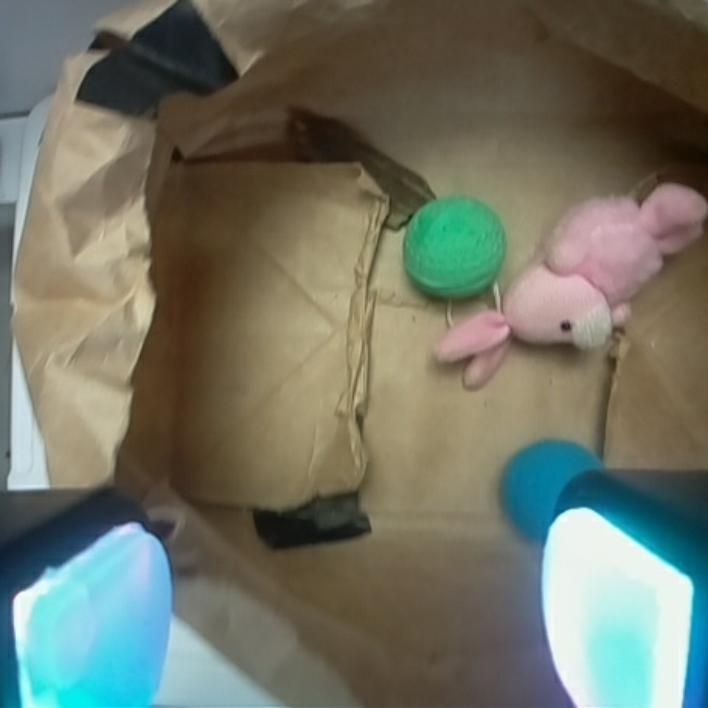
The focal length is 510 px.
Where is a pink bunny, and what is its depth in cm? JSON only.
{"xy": [606, 249], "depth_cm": 18.0}
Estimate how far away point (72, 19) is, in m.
0.200
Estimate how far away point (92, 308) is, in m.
0.136
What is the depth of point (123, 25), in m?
0.125
